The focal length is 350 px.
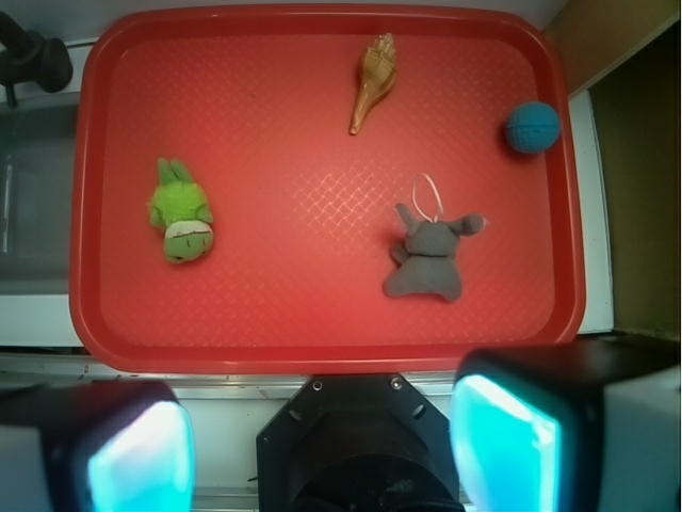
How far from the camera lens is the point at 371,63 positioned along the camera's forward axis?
27.4 centimetres

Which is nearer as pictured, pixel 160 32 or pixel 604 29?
pixel 604 29

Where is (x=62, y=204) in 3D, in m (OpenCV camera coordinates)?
(-0.222, -0.048, 0.284)

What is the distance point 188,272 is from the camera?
0.28 m

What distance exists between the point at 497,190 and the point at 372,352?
169 mm

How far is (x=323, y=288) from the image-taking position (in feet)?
0.93

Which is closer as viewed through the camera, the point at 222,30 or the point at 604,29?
the point at 604,29

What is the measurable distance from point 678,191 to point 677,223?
2.3 cm

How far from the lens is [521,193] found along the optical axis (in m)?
0.29

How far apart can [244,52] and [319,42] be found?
0.07m

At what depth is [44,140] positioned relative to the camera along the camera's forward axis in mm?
288

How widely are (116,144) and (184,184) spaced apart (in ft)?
0.27

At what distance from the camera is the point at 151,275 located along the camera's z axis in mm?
280

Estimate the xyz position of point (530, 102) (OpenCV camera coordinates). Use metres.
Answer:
(0.164, -0.126, 0.269)

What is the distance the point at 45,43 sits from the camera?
26.9 centimetres

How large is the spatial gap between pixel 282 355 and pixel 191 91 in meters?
0.23

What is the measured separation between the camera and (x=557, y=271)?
280mm

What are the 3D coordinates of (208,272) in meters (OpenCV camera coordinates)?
(-0.093, 0.009, 0.282)

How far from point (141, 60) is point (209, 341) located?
252 mm

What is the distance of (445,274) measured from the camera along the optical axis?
0.831 feet
